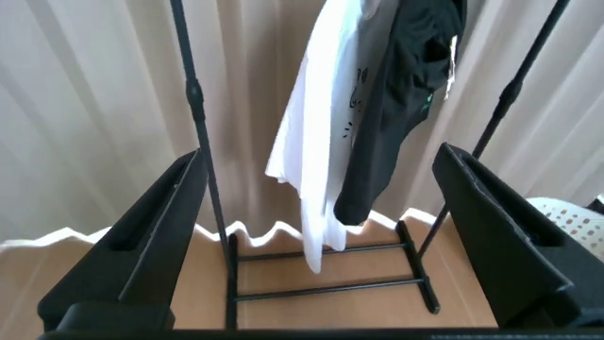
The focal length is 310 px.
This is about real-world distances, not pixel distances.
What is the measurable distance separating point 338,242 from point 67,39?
0.87 meters

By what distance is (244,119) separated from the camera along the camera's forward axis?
90.7 cm

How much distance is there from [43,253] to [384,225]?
4.869 ft

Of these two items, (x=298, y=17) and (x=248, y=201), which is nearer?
(x=298, y=17)

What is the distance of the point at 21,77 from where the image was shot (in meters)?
0.77

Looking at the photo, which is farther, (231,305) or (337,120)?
(231,305)

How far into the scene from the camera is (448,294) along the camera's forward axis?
3.829ft

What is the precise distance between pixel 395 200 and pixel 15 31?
50.47 inches

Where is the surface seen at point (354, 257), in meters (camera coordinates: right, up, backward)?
(0.226, -0.371, -1.291)

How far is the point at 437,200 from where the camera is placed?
1.35 metres

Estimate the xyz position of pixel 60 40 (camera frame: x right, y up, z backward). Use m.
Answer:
(-0.557, 0.299, -0.706)

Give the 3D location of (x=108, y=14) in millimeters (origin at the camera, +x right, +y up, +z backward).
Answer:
(-427, 343, -675)

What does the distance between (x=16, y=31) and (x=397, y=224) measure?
140.2 centimetres

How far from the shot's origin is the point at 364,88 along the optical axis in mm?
612

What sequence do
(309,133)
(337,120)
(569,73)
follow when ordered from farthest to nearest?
(569,73) → (337,120) → (309,133)

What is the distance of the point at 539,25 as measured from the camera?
2.678 feet

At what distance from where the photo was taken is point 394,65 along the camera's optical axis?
0.48 m

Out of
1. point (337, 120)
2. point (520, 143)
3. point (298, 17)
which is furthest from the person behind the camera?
point (520, 143)

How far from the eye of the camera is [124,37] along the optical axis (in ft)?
2.34

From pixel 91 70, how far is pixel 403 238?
1259mm

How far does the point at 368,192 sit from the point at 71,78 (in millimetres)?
793

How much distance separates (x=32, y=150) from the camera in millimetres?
947

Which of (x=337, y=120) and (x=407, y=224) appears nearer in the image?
(x=337, y=120)
